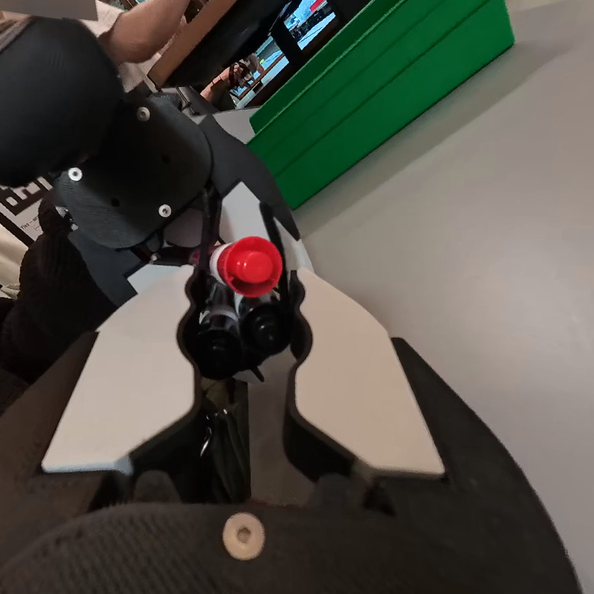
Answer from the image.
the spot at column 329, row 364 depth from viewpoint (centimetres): 8.8
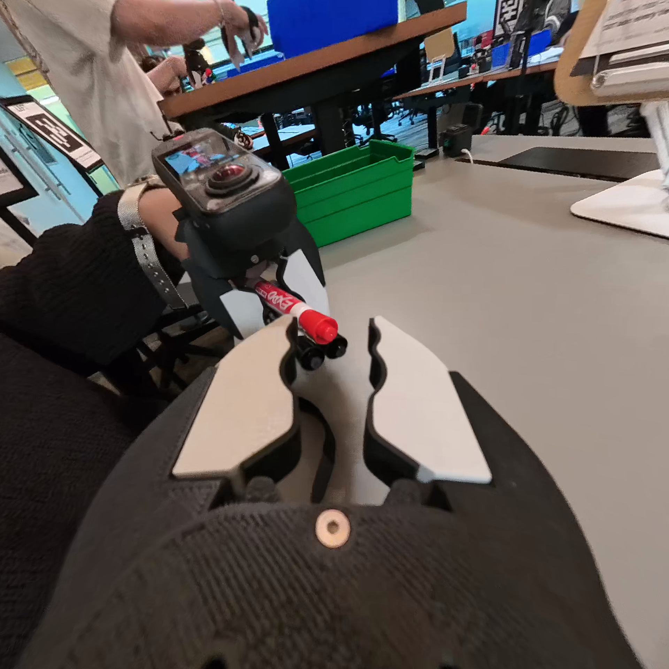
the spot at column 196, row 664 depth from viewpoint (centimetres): 3.7
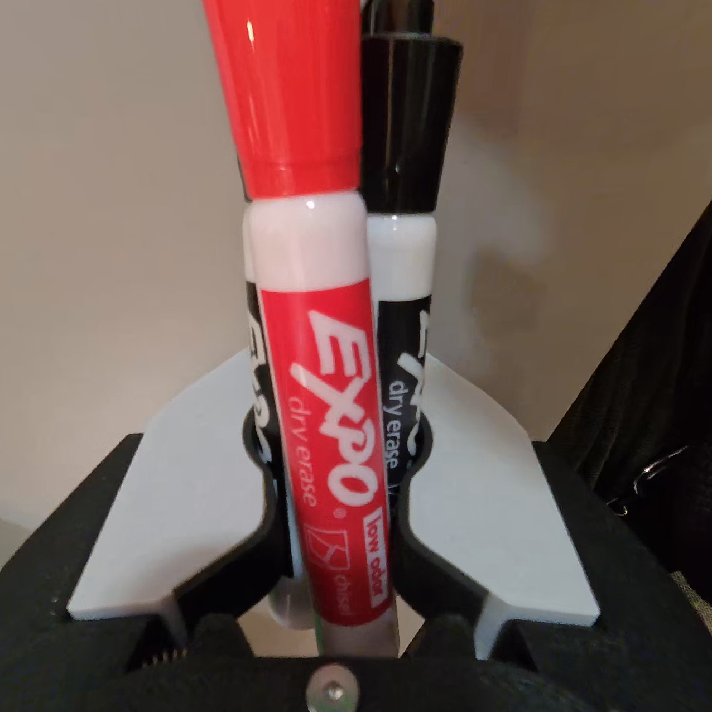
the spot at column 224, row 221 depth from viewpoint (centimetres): 14.9
